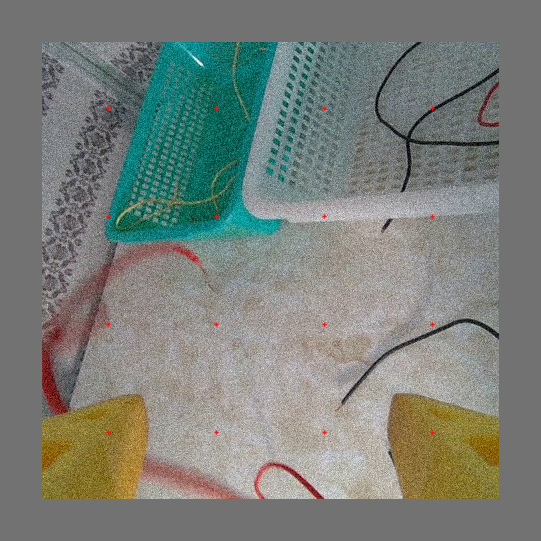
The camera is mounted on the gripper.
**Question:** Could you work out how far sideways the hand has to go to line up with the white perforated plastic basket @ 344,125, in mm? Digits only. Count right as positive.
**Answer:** 86

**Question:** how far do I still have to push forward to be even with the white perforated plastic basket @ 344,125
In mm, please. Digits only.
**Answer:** 372

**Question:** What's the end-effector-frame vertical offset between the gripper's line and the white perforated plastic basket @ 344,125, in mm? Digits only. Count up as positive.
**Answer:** 30

